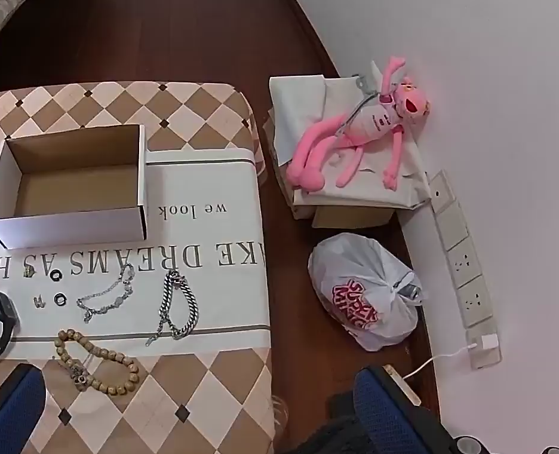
[INFO] point 346,181 observed depth (mm): 871
[INFO] point 401,46 depth (from camera) (mm): 917
[INFO] depth reading for point 385,92 (mm): 880
[INFO] point 172,433 depth estimate (mm): 312
